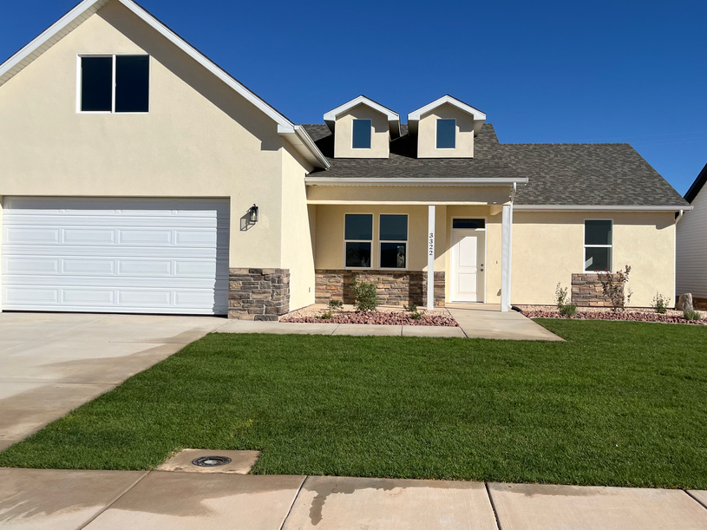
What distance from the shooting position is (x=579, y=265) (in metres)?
17.2

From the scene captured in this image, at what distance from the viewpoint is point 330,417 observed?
570 cm

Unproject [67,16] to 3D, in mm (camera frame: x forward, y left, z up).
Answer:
(12365, 6066, 5257)

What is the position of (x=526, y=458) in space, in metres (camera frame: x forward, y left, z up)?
(4.69, -1.38, -1.54)

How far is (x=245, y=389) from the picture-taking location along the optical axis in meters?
6.78

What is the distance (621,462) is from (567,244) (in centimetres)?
1348

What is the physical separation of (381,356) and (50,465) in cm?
497

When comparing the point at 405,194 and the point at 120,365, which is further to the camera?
the point at 405,194

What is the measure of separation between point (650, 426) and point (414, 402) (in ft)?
7.43

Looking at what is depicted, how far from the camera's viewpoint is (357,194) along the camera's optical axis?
1495 centimetres

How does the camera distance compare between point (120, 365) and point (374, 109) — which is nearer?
point (120, 365)

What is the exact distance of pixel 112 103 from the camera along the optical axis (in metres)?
12.7

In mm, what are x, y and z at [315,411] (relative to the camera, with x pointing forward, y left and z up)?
(5902, 384, -1472)

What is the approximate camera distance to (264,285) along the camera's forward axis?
1253 cm

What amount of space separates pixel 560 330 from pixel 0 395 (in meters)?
9.56

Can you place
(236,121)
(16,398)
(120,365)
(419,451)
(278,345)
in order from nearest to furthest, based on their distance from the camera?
(419,451) < (16,398) < (120,365) < (278,345) < (236,121)

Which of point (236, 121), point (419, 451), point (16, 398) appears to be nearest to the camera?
point (419, 451)

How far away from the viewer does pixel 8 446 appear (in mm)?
4975

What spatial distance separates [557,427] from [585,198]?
1313cm

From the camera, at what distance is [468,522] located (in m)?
3.69

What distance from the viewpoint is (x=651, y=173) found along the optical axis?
18.7 metres

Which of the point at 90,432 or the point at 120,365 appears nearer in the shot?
the point at 90,432

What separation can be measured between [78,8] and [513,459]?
1257 cm
